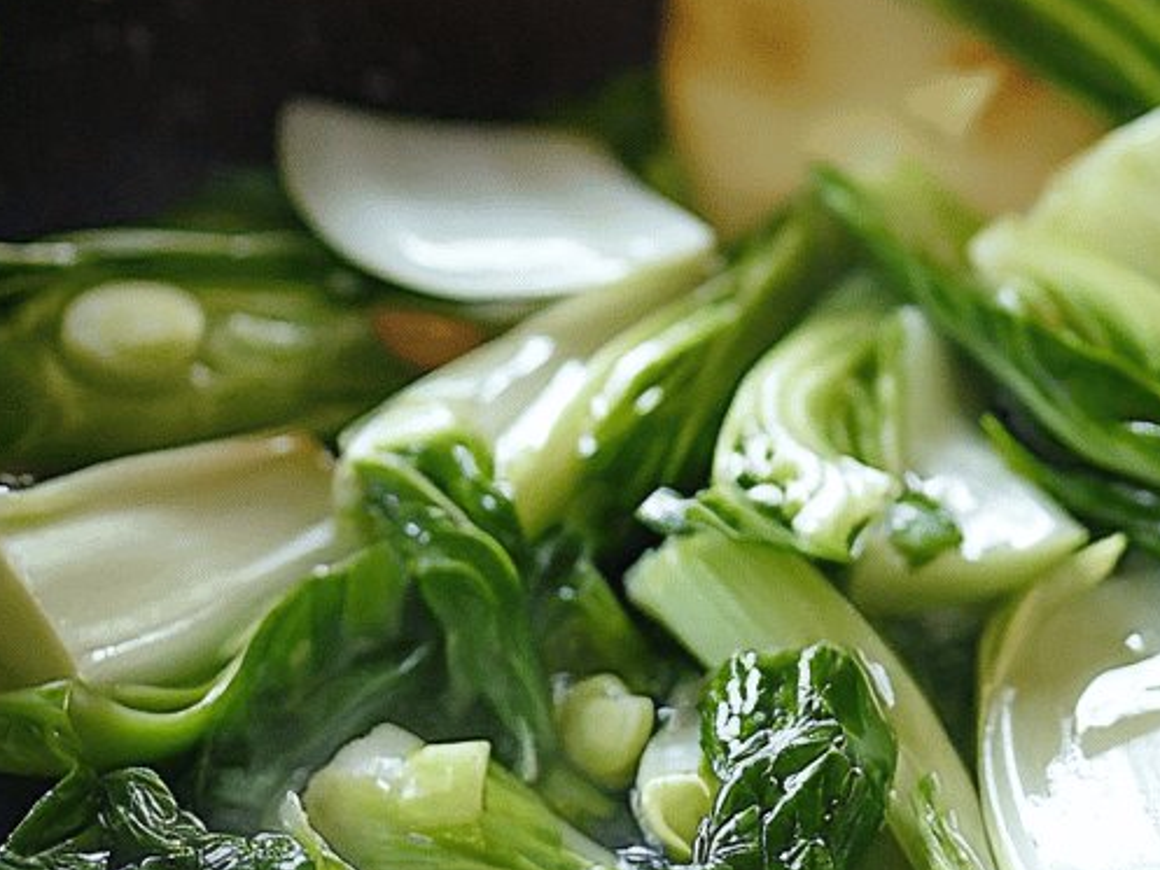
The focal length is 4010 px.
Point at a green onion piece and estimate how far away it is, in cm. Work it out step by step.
Position in the image: (134, 332)
Edge pixels: (57, 334), (204, 327)
Span in pixels = √((204 − 57)² + (334 − 327)²) = 147 px
True span ≈ 1.6 cm
Distance from the camera = focal length × true span / span in pixels = 4010 × 1.6 / 147 = 43.6 cm
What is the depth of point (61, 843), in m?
0.383
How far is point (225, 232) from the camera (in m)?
0.445
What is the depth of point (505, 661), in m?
0.398
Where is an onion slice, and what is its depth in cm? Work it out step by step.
Position in the image: (474, 206)
Edge pixels: (278, 166), (708, 248)
Span in pixels = √((708 − 278)² + (248 − 166)²) = 438 px
True span ≈ 4.9 cm
Distance from the camera = focal length × true span / span in pixels = 4010 × 4.9 / 438 = 44.9 cm
